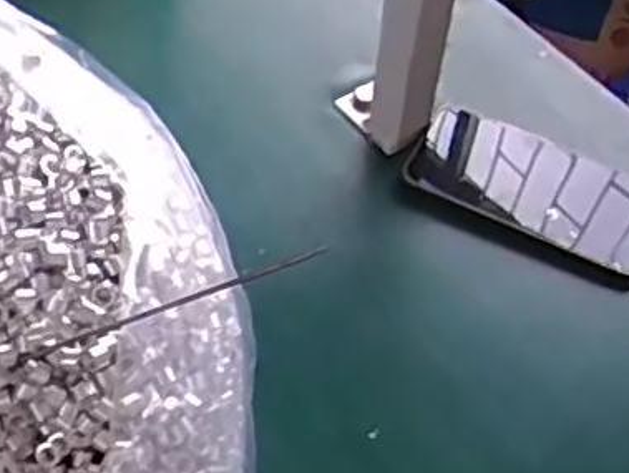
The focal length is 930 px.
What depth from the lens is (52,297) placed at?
0.444m

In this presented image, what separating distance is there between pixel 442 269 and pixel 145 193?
0.611ft

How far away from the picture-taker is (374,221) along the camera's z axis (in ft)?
1.929

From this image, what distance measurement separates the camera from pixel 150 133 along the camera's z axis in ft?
1.666

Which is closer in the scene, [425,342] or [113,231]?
[113,231]

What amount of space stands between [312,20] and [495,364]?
0.290 m

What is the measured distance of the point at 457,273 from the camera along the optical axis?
556 mm

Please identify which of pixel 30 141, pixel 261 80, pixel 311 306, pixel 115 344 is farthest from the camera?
pixel 261 80

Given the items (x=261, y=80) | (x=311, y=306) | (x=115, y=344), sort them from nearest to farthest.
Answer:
(x=115, y=344)
(x=311, y=306)
(x=261, y=80)

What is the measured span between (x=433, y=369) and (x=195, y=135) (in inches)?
9.47

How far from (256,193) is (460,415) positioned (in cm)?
20.6

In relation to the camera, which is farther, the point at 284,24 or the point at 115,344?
the point at 284,24

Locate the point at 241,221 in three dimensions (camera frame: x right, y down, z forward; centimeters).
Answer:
(-4.7, -0.9, 59.8)

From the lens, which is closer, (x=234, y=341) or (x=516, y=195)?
(x=234, y=341)

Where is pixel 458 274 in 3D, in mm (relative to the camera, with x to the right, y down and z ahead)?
(86, 23, 556)

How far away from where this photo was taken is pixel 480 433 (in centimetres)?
49.3

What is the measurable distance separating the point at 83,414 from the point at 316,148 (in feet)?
0.861

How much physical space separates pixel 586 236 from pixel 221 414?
0.828 feet

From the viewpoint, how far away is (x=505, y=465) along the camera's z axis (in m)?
0.489

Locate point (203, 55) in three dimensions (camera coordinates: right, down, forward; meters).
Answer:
(-0.080, -0.130, 0.676)

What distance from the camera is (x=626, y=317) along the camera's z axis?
1.816ft

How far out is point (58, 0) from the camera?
27.52 inches

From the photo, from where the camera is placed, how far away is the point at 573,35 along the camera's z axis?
1523 millimetres
